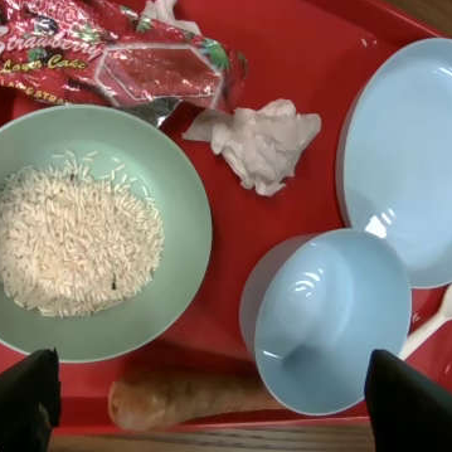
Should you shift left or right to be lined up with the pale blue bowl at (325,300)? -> right
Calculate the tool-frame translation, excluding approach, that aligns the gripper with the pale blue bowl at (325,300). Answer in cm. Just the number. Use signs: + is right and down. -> 8.0, 10.8
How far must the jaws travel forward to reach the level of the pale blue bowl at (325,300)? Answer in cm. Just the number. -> 17.4
